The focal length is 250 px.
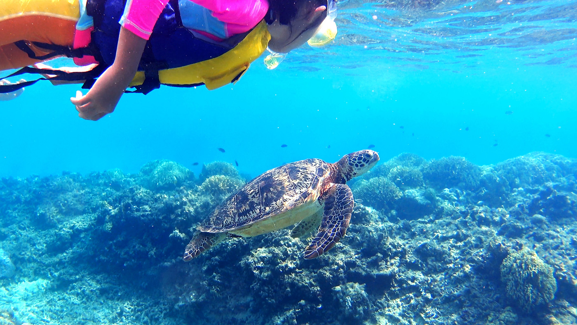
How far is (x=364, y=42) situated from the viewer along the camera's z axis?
19.7 m

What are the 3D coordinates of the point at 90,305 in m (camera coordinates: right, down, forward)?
(-5.16, 3.74, 6.55)

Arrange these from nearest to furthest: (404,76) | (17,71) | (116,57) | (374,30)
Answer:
1. (116,57)
2. (17,71)
3. (374,30)
4. (404,76)

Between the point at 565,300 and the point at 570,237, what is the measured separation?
353 centimetres

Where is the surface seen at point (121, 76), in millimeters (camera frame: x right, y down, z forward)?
(-996, -511, 1500)

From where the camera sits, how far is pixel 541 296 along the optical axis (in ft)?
17.5

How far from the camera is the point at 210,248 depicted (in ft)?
17.5

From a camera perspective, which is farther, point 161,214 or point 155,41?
point 161,214

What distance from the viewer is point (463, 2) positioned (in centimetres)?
1248

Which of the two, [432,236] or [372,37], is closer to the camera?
[432,236]

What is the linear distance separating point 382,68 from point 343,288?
32.2m

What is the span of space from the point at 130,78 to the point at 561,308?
8.60m

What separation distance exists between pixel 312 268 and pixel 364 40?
18.8 m

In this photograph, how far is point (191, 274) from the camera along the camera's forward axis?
605cm

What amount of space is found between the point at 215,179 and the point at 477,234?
8.97 metres

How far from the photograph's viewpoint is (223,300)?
209 inches

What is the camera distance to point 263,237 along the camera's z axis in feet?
19.5

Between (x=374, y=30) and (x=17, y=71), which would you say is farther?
(x=374, y=30)

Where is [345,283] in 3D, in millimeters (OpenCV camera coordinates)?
(1171, 2490, 5188)

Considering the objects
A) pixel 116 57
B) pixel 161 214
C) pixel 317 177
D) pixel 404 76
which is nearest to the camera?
pixel 116 57

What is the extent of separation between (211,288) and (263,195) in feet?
7.86

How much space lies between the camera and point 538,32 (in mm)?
16844

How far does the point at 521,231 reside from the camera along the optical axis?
8.32 m
